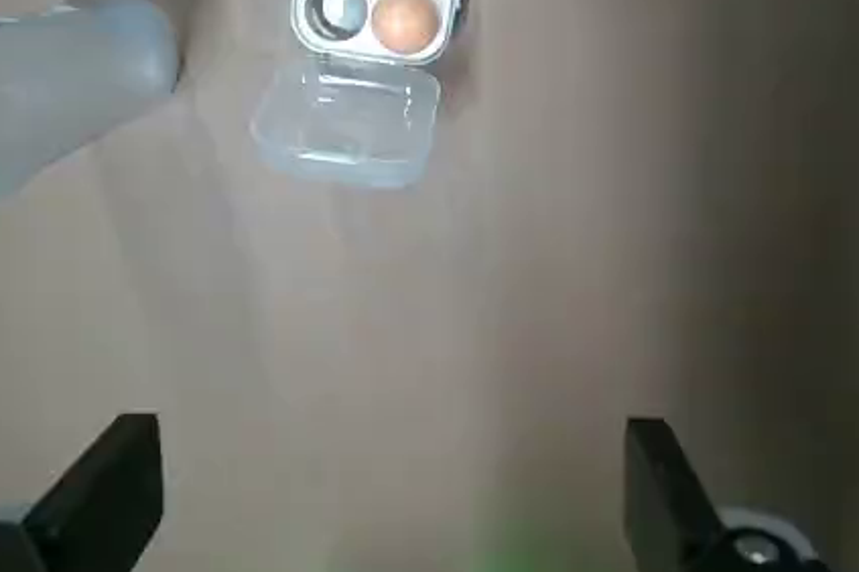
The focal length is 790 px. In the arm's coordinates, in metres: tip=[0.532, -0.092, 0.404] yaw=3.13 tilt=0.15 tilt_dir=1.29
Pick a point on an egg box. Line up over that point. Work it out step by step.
Egg box: at (348, 112)
Where the gripper would land: (462, 87)
Error right in the picture ≈ -0.067 m
Error up in the picture ≈ -0.003 m
Picture right, in the arm's axes = (cos(yaw), sin(yaw)) = (cos(3.13), sin(3.13)) = (-1.000, 0.012)
Picture up, in the arm's axes = (-sin(yaw), cos(yaw)) = (-0.012, -1.000)
Move = error right · picture right + error up · picture up = -0.067 · (-1.000, 0.012) + (-0.003) · (-0.012, -1.000) = (0.067, 0.002) m
Target = tip + move = (0.532, -0.092) + (0.067, 0.002) = (0.599, -0.090) m
Length of the move = √(0.067² + 0.002²) = 0.067 m
Already lined up (within 0.02 m)? 0.067 ≥ 0.02, so no
